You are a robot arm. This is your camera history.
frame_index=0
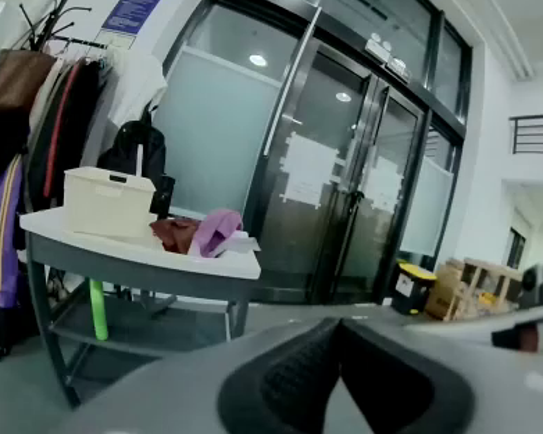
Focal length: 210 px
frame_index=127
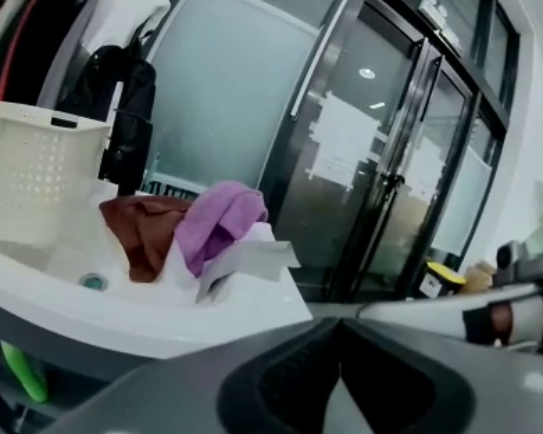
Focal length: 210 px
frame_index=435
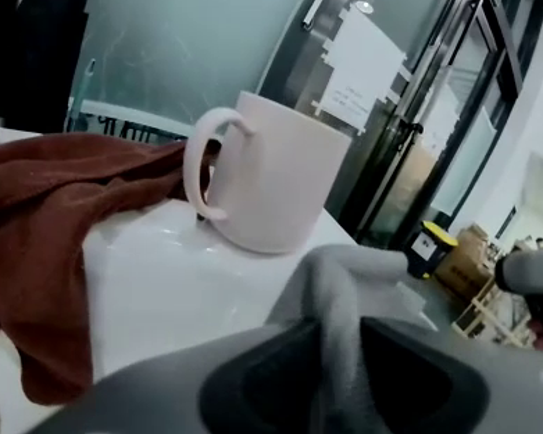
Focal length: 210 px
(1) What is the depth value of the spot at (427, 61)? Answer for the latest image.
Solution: 0.84 meters
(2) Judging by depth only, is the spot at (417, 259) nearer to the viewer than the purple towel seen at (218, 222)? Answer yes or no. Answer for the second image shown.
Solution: no
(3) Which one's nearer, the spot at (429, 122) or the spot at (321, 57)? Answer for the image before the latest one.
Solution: the spot at (321, 57)
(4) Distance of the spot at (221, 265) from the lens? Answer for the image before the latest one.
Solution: 0.36 meters
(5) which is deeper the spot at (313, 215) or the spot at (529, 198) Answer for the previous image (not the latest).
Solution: the spot at (529, 198)
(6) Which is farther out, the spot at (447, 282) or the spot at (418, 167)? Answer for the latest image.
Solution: the spot at (447, 282)
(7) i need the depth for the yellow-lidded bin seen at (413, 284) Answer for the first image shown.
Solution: 1.91 meters
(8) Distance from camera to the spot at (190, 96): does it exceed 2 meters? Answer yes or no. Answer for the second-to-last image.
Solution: no
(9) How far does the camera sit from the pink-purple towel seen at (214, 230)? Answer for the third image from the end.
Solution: 0.79 meters
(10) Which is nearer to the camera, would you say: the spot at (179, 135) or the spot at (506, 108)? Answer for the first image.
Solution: the spot at (179, 135)
